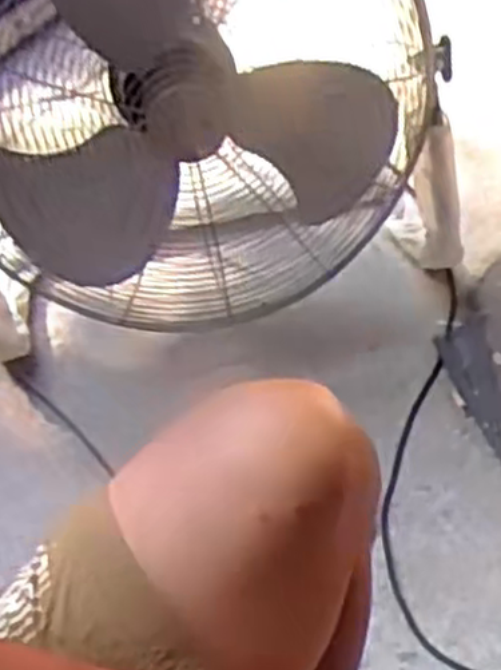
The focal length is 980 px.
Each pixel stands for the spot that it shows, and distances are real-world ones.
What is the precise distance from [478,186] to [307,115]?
36.0 centimetres

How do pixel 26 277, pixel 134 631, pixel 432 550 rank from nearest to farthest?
pixel 134 631
pixel 432 550
pixel 26 277

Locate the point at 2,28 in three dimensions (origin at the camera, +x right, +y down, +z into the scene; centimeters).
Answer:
(-37.2, -46.0, 155.3)

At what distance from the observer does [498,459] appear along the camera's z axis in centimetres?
111.3

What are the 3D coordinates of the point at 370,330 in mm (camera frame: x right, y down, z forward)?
(153, -5, 1247)

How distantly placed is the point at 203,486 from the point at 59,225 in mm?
672

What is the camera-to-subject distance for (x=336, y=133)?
46.88 inches

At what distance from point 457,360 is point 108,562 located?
2.448 ft

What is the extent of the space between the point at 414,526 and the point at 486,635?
0.14 meters

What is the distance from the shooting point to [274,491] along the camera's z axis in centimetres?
53.3

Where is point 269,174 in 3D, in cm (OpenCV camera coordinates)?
(2.4, -19.4, 121.1)

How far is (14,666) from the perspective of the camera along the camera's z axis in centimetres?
47.3

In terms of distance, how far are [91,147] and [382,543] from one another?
53.3 cm

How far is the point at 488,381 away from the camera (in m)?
1.18

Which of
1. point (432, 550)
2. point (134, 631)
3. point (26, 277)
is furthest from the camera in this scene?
point (26, 277)

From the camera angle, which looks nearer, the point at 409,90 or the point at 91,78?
the point at 409,90

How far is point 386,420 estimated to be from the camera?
1.14 metres

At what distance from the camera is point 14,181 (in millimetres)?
1149

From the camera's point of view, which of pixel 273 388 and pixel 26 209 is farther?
pixel 26 209

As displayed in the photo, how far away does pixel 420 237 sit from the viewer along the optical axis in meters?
1.29

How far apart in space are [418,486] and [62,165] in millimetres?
534

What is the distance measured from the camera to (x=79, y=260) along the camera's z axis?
1.17m

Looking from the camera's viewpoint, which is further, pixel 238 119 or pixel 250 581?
pixel 238 119
